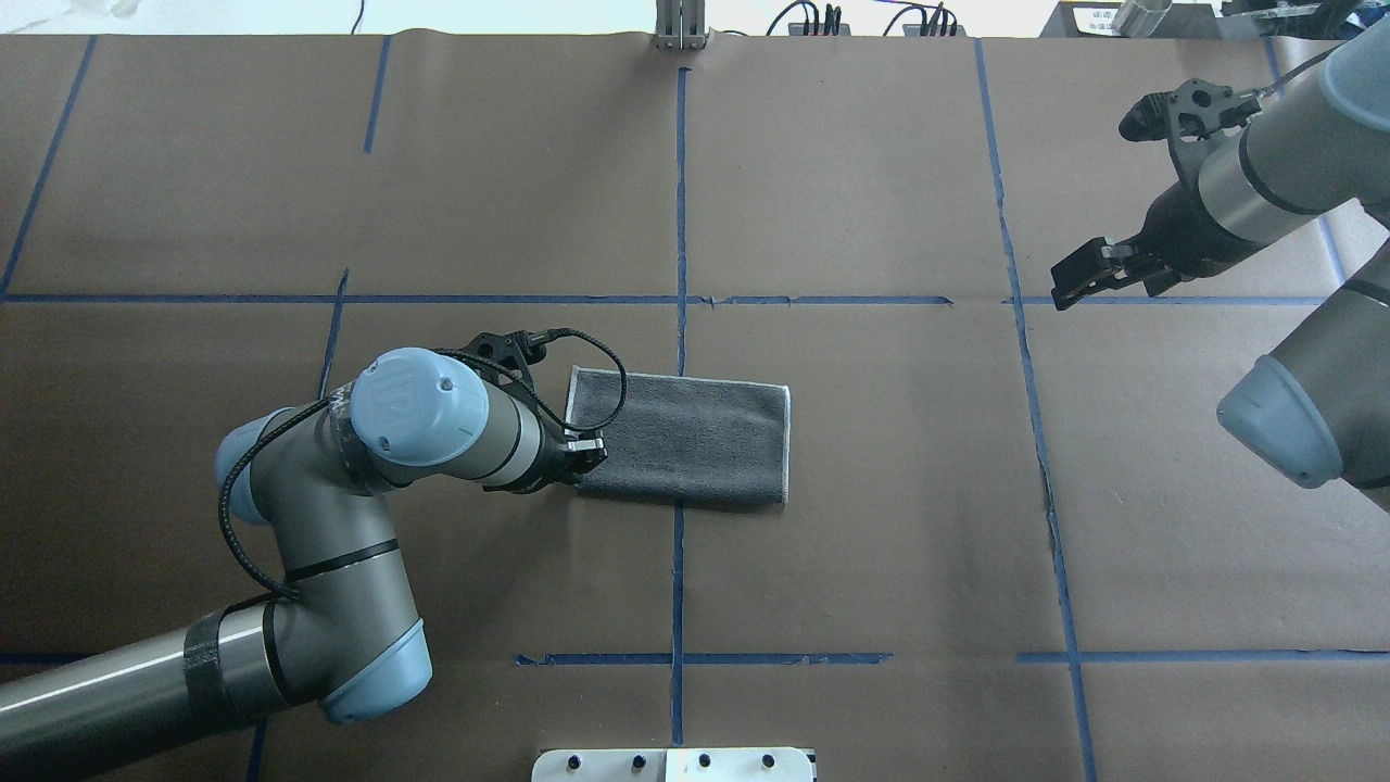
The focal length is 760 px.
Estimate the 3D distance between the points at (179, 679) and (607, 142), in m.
0.74
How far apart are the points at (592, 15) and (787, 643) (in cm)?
98.3
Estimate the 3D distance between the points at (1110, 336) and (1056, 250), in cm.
12.4
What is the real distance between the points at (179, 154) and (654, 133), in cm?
60.5
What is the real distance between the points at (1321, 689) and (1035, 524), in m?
0.31
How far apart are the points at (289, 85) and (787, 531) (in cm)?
86.4
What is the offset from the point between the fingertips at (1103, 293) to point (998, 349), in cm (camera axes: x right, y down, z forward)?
-2.5, 4.1, 18.2
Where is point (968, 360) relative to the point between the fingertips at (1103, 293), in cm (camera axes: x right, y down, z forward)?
-6.2, 5.4, 17.5
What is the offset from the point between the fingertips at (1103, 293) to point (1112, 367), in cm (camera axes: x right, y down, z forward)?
10.1, 6.3, 17.1
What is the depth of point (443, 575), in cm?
78.7
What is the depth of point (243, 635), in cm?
49.8
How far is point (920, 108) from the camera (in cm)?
99.6
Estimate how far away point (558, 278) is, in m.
0.90
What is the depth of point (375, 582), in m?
0.52
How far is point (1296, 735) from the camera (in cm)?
73.7
